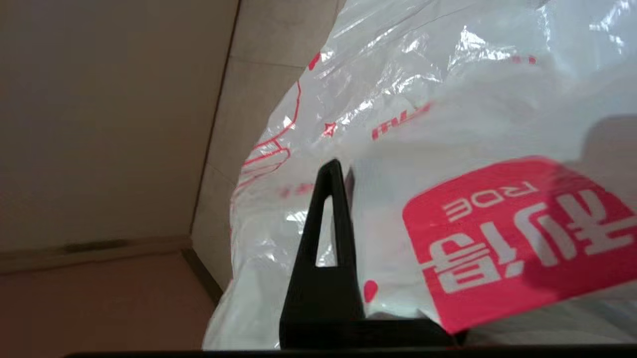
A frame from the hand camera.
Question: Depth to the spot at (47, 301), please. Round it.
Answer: 30 in or so.

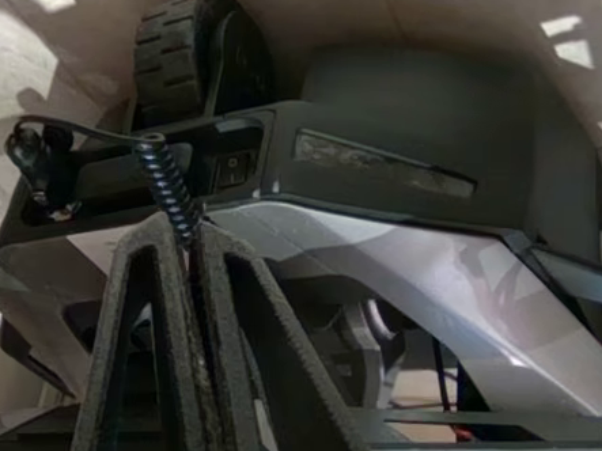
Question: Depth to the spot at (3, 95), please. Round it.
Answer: 34 in or so.

